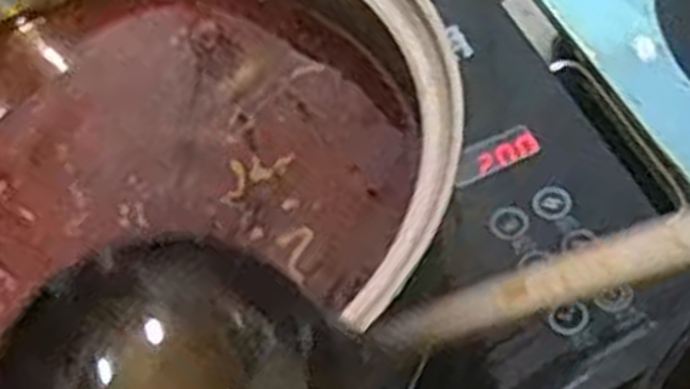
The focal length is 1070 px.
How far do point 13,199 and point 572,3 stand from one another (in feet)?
1.116

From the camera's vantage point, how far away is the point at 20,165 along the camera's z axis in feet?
1.680

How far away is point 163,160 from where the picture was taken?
50.3cm

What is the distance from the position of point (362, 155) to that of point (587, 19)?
0.752ft

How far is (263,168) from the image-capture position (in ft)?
1.613

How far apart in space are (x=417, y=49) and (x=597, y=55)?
0.657 ft

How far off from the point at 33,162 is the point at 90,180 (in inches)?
1.10

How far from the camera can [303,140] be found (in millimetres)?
492

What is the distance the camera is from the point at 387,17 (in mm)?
480

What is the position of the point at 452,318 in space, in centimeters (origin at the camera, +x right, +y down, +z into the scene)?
(2.8, 3.2, 28.3)

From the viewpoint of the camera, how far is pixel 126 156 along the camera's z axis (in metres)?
0.507

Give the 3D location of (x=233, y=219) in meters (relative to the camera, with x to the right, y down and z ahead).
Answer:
(-0.046, 0.011, 0.480)

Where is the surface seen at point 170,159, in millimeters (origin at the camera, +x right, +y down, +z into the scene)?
(-75, -14, 503)

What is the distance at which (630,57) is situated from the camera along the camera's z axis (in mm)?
618

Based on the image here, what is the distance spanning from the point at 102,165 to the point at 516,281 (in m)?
0.278

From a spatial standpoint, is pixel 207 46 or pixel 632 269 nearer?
pixel 632 269

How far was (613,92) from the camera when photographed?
0.613m

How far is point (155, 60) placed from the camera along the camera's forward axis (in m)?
0.533

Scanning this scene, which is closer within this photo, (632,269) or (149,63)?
(632,269)

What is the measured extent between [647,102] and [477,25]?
0.118m
